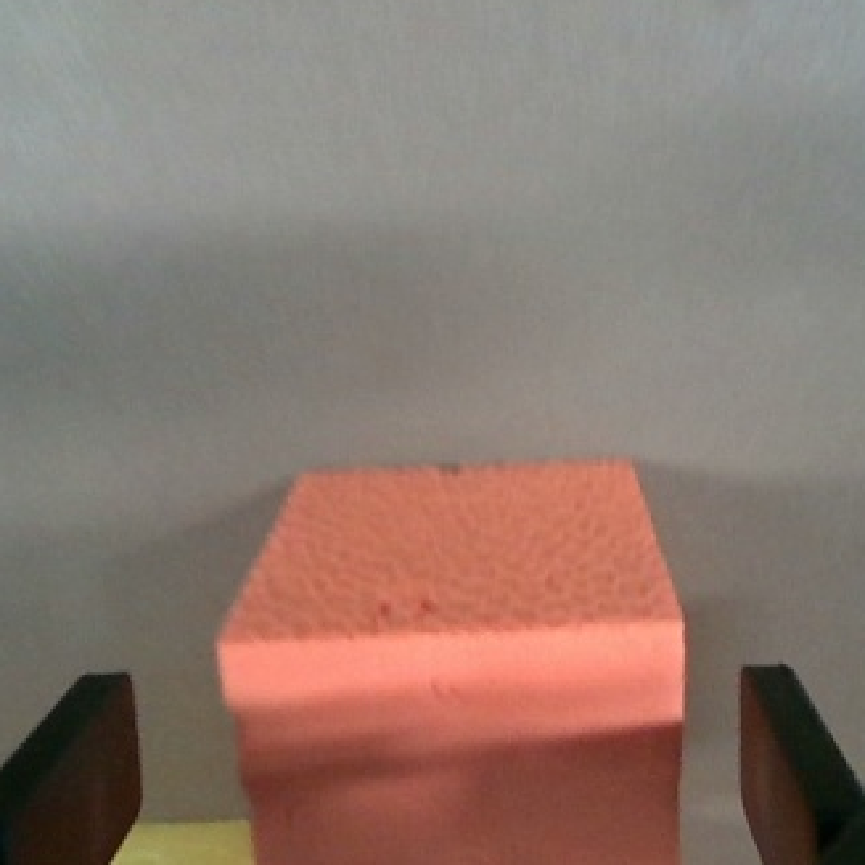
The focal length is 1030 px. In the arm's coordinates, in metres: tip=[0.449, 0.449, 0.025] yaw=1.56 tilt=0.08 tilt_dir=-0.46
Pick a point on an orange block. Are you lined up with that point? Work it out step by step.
Orange block: pixel (453, 702)
Where the gripper would land: (441, 681)
Gap right in the picture ≈ 0.005 m
Gap up in the picture ≈ 0.019 m (measured parallel to the ground, though from here the point appears below the landing spot)
Picture right, in the arm's axes = (cos(yaw), sin(yaw)) = (cos(1.56), sin(1.56)) = (0.011, 1.000)
Picture up, in the arm's axes = (-sin(yaw), cos(yaw)) = (-1.000, 0.011)
Move = gap right * picture right + gap up * picture up = 0.005 * (0.011, 1.000) + 0.019 * (-1.000, 0.011) = (-0.019, 0.005) m
New position = tip + move = (0.449, 0.449) + (-0.019, 0.005) = (0.430, 0.454) m
Distance to move = sqrt((-0.019)^2 + 0.005^2) = 0.01965 m
Lined up (within 0.02 m)? 0.01965 < 0.02, so yes
